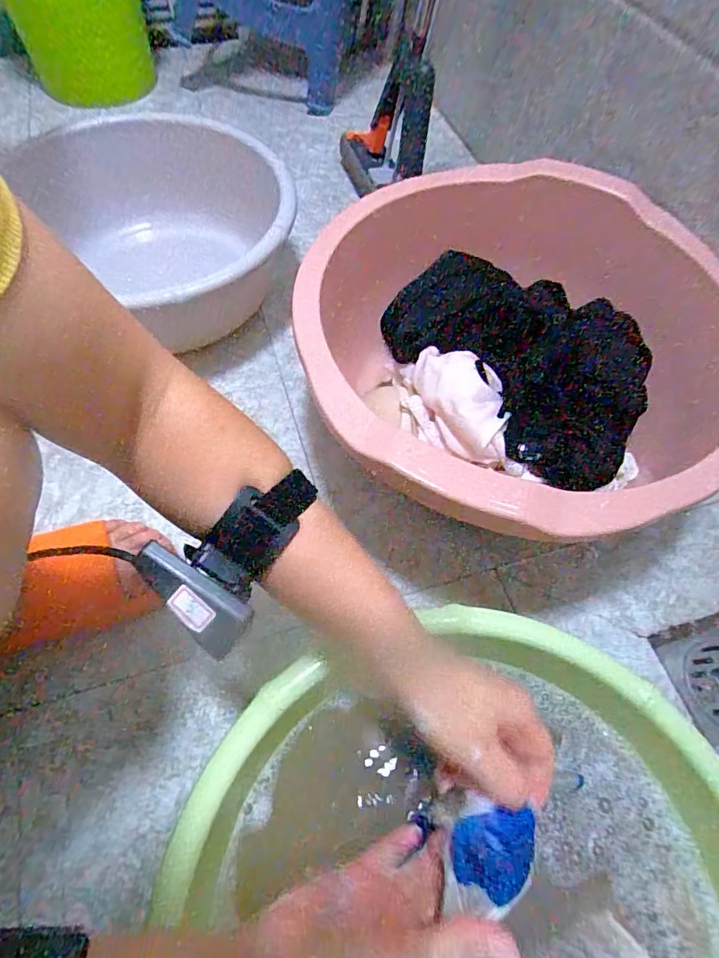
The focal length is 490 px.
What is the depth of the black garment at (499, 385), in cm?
56.4
